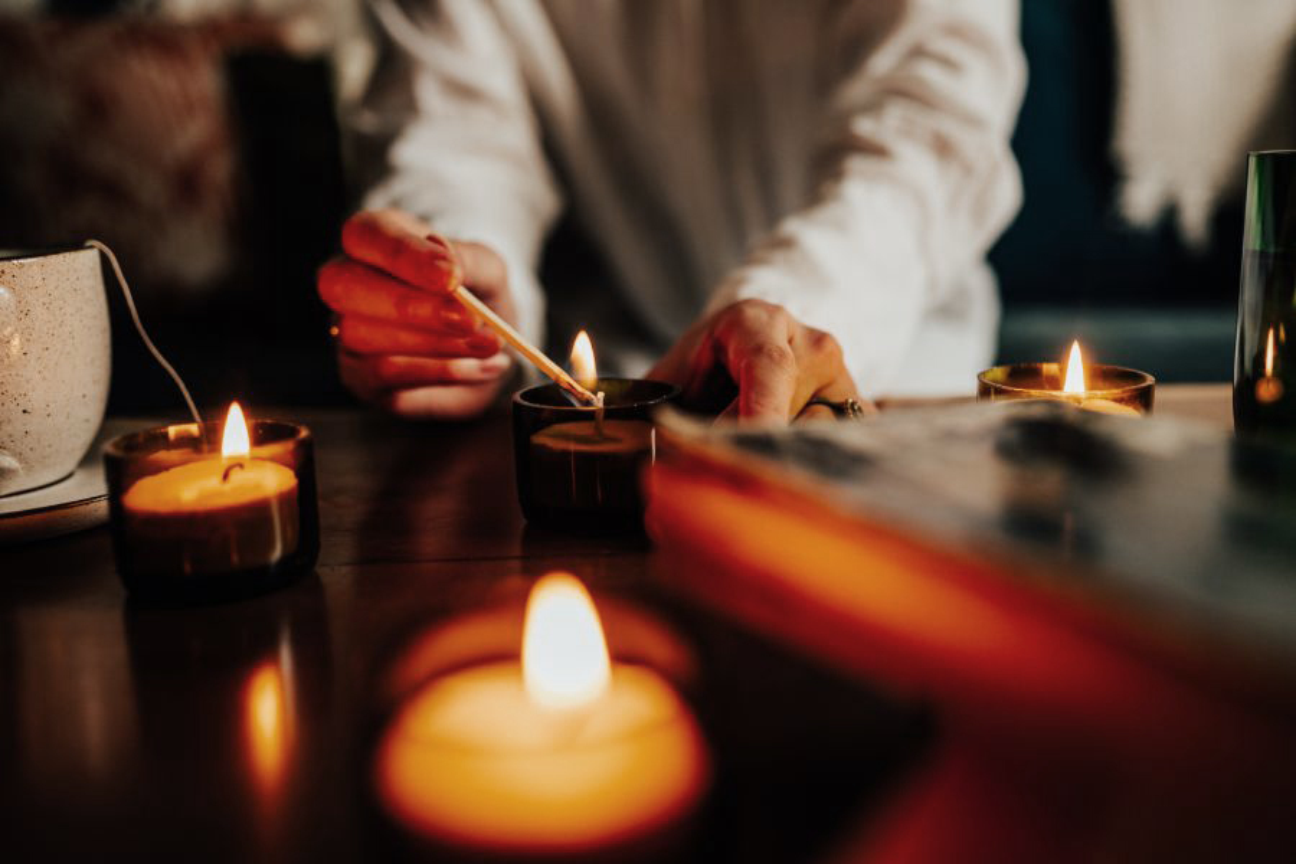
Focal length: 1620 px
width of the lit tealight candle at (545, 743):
4.2 cm.
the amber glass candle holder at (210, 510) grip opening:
4.7 cm.
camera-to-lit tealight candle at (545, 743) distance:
25.7 cm.
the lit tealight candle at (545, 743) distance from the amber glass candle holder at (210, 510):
13.5 cm.
